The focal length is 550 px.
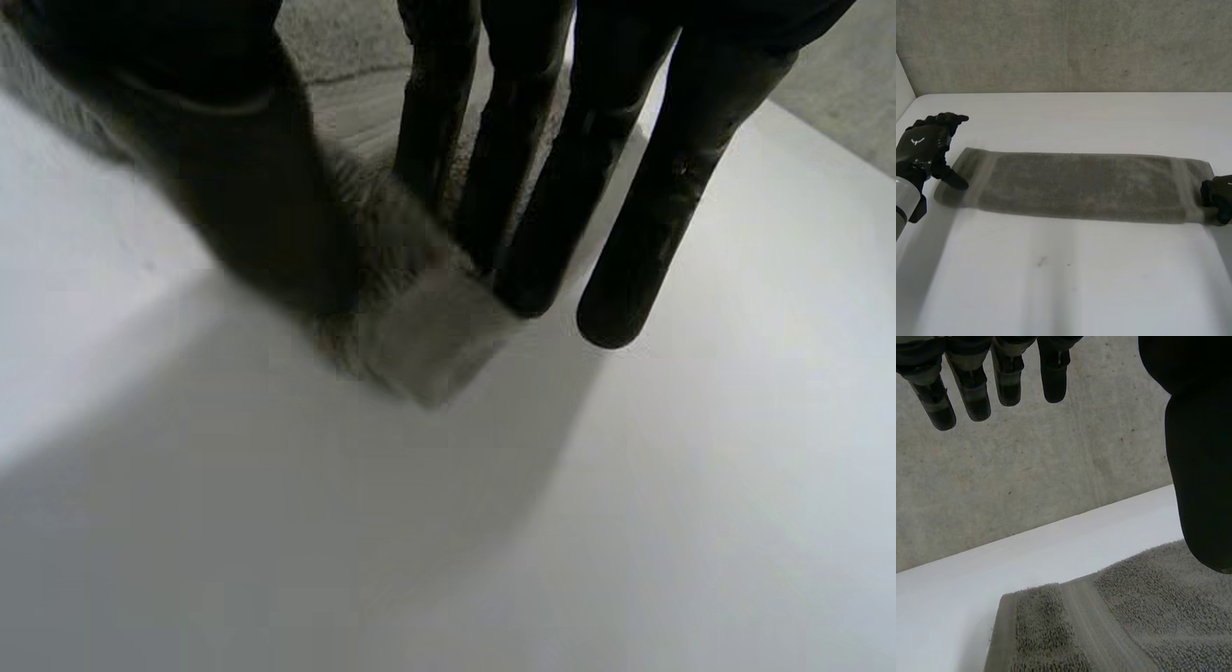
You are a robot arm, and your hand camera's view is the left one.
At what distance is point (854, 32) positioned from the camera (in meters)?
0.491

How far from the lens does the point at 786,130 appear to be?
0.479 meters

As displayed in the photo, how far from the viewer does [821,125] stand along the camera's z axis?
1.758 ft

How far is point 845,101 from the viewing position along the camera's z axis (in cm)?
51.8
